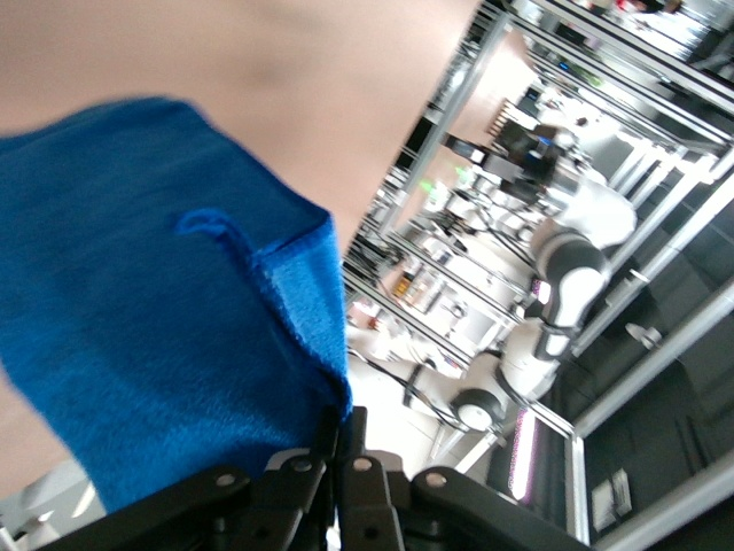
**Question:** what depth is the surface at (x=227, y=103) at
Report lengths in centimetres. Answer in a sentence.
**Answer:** Relative to the camera, the surface at (x=227, y=103) sits at a depth of 64.2 centimetres.

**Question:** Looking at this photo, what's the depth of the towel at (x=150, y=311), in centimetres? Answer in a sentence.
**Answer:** The camera sees the towel at (x=150, y=311) at a depth of 23.2 centimetres.

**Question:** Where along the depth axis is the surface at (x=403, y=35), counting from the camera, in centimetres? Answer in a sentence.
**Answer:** The estimated depth of the surface at (x=403, y=35) from the camera is 100.3 centimetres.

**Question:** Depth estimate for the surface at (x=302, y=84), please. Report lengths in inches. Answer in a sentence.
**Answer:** From the lens, the surface at (x=302, y=84) is about 30.7 inches away.

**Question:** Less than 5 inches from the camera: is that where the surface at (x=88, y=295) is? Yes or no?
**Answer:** No.

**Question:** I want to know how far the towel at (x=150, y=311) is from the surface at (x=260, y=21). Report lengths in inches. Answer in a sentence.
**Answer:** The Euclidean distance from the towel at (x=150, y=311) to the surface at (x=260, y=21) measures 20.6 inches.

